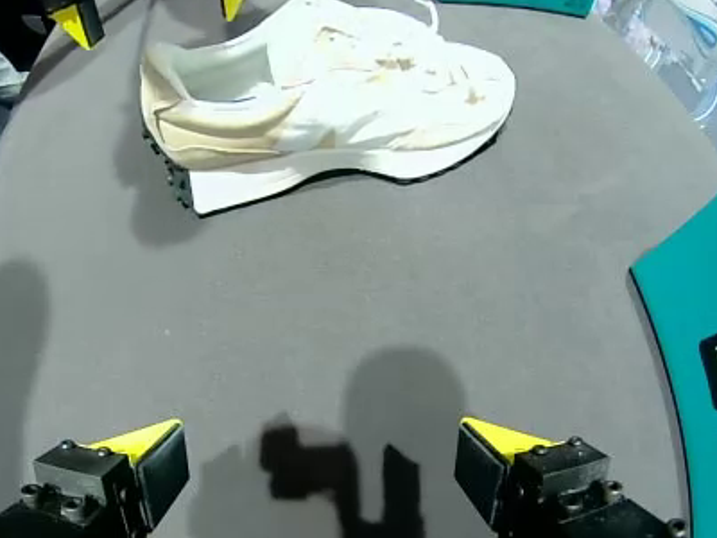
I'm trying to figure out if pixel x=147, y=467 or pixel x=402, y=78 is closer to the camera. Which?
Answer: Pixel x=147, y=467.
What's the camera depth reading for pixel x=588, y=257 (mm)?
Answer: 265 mm.
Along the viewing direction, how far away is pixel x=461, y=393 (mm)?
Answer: 220 mm.
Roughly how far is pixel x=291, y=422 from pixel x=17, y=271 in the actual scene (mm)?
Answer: 279 mm.
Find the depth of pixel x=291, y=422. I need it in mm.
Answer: 208 mm.
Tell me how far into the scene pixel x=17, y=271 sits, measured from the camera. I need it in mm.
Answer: 236 mm.
